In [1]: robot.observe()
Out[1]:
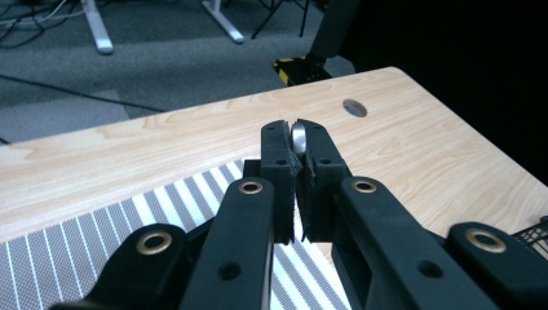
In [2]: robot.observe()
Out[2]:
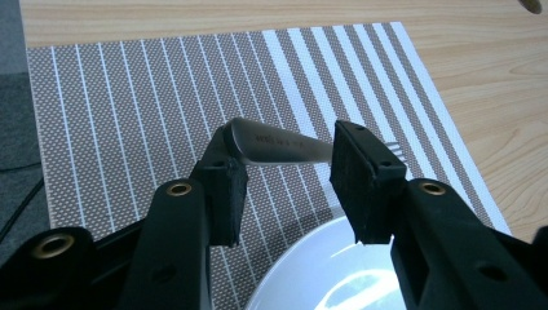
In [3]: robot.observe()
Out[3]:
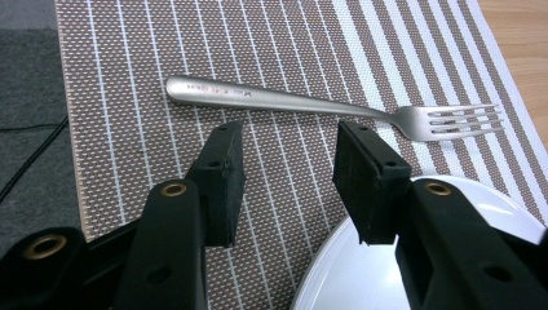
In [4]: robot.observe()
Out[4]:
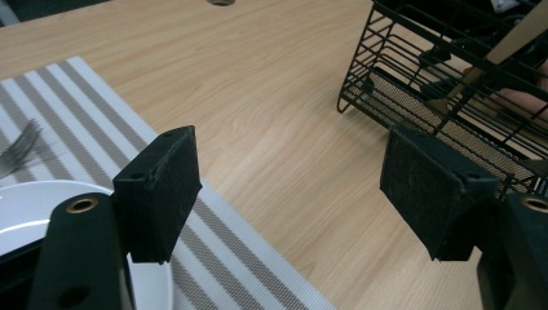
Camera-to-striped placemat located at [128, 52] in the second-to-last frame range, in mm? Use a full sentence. The camera sees the striped placemat located at [128, 52] in the second-to-last frame at a depth of 135mm.
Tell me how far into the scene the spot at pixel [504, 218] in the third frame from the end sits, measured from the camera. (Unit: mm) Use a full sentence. The range from the camera to the spot at pixel [504, 218] in the third frame from the end is 234mm.
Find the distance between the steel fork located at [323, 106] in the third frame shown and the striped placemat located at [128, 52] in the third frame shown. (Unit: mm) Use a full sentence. The segment joining the steel fork located at [323, 106] in the third frame shown and the striped placemat located at [128, 52] in the third frame shown has a length of 103mm.
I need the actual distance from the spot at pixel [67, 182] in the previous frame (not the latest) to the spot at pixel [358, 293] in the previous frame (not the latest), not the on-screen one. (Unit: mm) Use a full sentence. Measured in 3D, the distance from the spot at pixel [67, 182] in the previous frame (not the latest) to the spot at pixel [358, 293] in the previous frame (not the latest) is 726mm.
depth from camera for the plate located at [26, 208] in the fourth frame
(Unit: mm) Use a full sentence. Relative to the camera, the plate located at [26, 208] in the fourth frame sits at a depth of 215mm.
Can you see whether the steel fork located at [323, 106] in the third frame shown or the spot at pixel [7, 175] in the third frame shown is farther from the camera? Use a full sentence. Of the steel fork located at [323, 106] in the third frame shown and the spot at pixel [7, 175] in the third frame shown, the one with the larger depth is the spot at pixel [7, 175] in the third frame shown.
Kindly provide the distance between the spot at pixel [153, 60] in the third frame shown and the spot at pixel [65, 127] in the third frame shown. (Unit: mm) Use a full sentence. The spot at pixel [153, 60] in the third frame shown and the spot at pixel [65, 127] in the third frame shown sit about 695mm from each other.
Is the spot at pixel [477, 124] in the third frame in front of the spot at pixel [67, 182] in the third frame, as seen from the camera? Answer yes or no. Yes.
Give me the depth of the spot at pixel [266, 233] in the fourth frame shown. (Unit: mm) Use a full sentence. In camera coordinates, the spot at pixel [266, 233] in the fourth frame shown has a depth of 238mm.
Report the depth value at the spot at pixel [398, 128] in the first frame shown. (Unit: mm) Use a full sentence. The depth of the spot at pixel [398, 128] in the first frame shown is 515mm.
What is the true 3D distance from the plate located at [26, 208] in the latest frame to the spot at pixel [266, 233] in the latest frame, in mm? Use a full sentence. Taking depth into account, the plate located at [26, 208] in the latest frame and the spot at pixel [266, 233] in the latest frame are 188mm apart.
